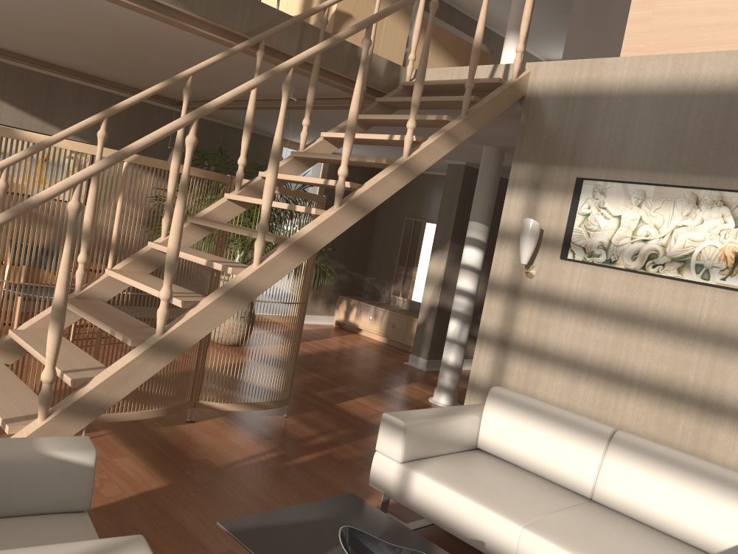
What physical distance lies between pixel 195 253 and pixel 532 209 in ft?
6.74

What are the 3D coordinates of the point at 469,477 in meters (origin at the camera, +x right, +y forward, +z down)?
(0.48, 3.12, 0.96)

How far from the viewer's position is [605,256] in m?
3.69

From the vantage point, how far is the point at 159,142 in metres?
7.28

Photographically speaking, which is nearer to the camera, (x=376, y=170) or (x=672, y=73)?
(x=672, y=73)

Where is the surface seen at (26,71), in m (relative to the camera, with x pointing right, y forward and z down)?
(-3.27, 6.26, -1.96)

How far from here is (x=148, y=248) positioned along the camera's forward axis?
11.9 ft

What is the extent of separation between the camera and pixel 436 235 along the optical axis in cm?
754

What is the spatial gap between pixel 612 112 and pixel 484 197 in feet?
7.20

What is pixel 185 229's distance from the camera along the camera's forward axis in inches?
147

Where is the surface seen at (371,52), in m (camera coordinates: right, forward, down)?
(0.02, 4.45, -1.53)

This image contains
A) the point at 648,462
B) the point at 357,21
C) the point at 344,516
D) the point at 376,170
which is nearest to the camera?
the point at 344,516

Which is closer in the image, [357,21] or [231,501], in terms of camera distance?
[231,501]

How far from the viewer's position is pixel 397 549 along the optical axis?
234cm

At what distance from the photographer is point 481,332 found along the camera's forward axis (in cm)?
426

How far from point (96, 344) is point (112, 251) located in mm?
536

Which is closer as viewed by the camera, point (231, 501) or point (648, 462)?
point (648, 462)

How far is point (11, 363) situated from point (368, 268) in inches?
270

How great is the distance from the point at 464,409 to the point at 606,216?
1352 millimetres

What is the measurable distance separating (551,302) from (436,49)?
357cm

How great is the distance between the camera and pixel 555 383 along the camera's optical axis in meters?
3.86

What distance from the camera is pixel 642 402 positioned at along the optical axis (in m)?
3.49

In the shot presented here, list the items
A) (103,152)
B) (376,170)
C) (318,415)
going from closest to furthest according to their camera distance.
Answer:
(103,152) → (318,415) → (376,170)
